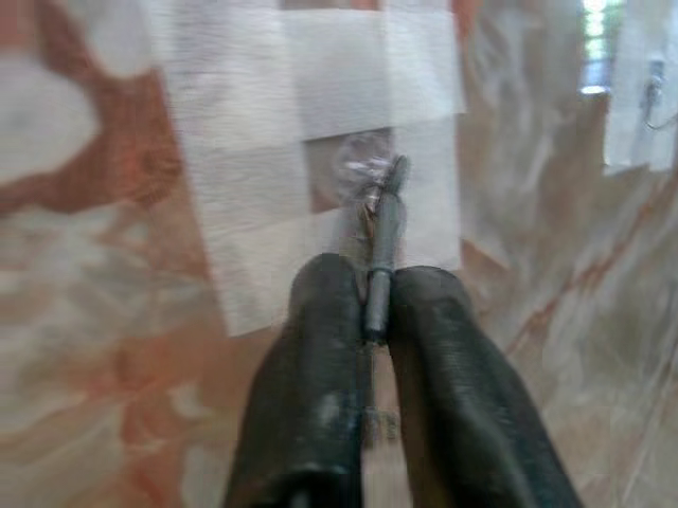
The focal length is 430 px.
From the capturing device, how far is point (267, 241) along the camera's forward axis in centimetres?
12.8

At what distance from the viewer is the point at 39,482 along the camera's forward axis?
0.364 ft

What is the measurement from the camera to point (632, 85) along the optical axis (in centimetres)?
22.7

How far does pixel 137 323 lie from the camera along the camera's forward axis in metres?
0.114

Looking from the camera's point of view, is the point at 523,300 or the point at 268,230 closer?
the point at 268,230

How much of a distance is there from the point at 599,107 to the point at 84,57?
22.3cm

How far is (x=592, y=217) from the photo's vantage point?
240 mm

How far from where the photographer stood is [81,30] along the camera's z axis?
0.301ft

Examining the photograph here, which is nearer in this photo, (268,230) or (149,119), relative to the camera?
(149,119)

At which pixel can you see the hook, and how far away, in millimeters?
(364, 169), 140 millimeters

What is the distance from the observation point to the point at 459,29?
0.488 ft

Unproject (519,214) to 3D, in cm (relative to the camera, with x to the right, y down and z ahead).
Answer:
(8.2, -1.8, 19.8)

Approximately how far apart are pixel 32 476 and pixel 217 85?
11.1 centimetres

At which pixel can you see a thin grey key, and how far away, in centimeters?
[381, 254], 11.6 centimeters

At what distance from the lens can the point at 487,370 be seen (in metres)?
0.063

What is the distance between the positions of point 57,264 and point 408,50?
11.8 cm

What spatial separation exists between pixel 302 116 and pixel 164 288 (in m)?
0.061

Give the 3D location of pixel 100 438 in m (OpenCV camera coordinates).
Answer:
(-0.066, 0.050, 0.117)

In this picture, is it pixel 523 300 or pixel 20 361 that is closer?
pixel 20 361
